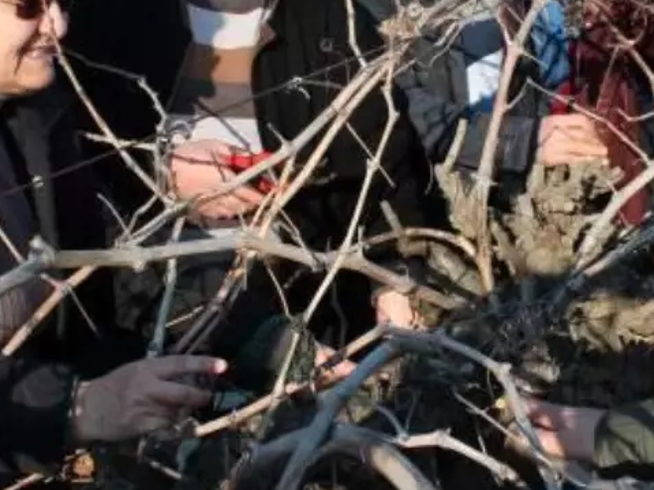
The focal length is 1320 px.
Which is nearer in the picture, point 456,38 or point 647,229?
point 647,229

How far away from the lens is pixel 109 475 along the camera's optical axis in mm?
2092

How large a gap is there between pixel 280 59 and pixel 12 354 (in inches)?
39.5

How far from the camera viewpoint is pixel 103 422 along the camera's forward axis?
188 centimetres

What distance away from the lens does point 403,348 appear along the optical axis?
1958 mm

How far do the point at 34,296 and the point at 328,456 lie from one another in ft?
1.78

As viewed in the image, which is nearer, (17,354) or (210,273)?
(17,354)

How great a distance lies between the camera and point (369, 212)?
2.98 m

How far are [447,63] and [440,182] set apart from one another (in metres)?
0.54

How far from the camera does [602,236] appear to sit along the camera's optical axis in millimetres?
2357

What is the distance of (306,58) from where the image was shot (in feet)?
9.46

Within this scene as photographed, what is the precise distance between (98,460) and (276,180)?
2.01 feet

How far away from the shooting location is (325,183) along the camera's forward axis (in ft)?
9.14

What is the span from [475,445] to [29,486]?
2.70 feet

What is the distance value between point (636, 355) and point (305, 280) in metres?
0.81

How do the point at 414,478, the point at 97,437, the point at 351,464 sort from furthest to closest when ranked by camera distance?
the point at 351,464
the point at 97,437
the point at 414,478

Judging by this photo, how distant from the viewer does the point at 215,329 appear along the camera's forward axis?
7.68 feet

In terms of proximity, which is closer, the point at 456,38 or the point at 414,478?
the point at 414,478

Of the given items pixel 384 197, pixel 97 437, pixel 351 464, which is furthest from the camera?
pixel 384 197

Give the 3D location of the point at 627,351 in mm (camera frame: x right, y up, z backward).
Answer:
(548, -194, -2407)

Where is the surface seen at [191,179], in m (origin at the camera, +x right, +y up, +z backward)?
(-0.26, 0.13, -2.58)

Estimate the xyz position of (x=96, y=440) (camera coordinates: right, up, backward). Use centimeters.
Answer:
(-33, -28, -191)

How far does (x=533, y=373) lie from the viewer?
7.10 ft
